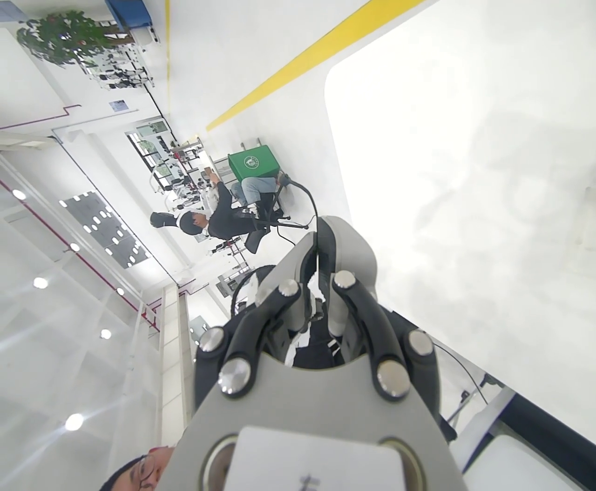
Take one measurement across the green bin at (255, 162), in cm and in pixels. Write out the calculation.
Physical size: about 47.5 cm
Edge pixels: (232, 170), (275, 159)
Size in the image = sqrt((275 - 232)^2 + (170 - 159)^2) = 44 px
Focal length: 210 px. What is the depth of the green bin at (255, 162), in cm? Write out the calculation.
Depth = focal length * physical size / size in the image = 210 * 47.5 / 44 = 226.7 cm
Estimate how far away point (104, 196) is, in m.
5.582
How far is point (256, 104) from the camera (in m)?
2.069
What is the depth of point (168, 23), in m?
3.022
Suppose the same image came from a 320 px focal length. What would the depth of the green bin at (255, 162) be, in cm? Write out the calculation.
Depth = focal length * physical size / size in the image = 320 * 47.5 / 44 = 345.5 cm
